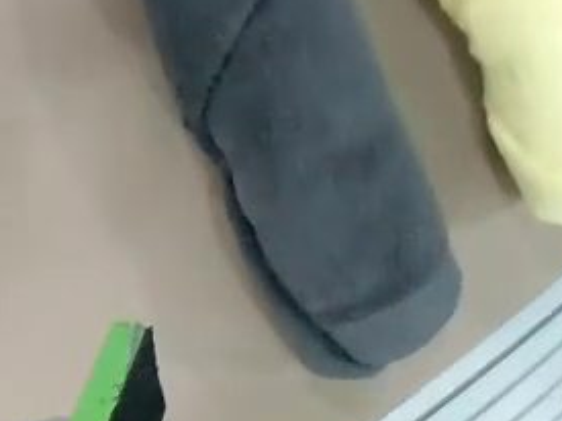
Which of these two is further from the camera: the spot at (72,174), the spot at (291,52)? the spot at (72,174)
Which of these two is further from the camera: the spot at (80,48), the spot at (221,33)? the spot at (80,48)
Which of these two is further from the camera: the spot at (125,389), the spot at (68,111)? the spot at (68,111)
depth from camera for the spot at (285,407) 36.9 centimetres
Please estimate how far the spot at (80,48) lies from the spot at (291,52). 10.3 centimetres
